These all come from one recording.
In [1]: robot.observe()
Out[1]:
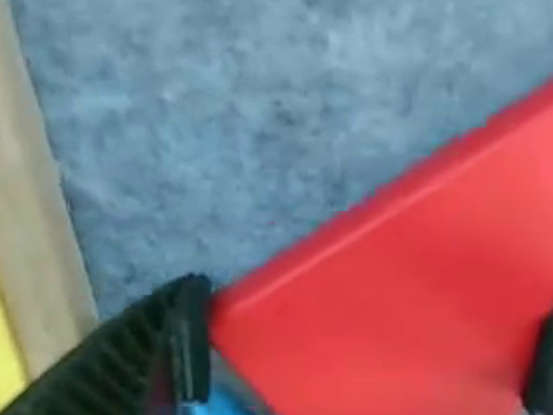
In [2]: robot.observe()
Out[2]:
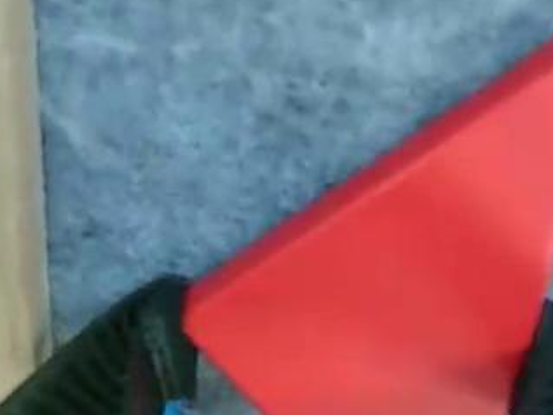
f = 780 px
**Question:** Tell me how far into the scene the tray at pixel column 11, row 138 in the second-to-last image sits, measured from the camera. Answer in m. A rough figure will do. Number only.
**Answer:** 0.10

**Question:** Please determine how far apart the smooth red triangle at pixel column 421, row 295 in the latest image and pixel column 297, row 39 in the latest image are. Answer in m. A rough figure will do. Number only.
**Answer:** 0.04

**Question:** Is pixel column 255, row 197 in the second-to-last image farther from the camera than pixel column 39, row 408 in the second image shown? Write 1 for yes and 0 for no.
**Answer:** 1

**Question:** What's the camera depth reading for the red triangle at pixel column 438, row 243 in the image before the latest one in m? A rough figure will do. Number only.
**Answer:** 0.10

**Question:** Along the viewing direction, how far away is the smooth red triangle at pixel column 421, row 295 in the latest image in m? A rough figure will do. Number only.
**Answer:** 0.10

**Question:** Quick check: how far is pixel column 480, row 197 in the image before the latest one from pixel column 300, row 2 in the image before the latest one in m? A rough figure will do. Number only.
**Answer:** 0.03

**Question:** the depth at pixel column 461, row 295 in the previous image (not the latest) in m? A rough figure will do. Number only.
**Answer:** 0.11

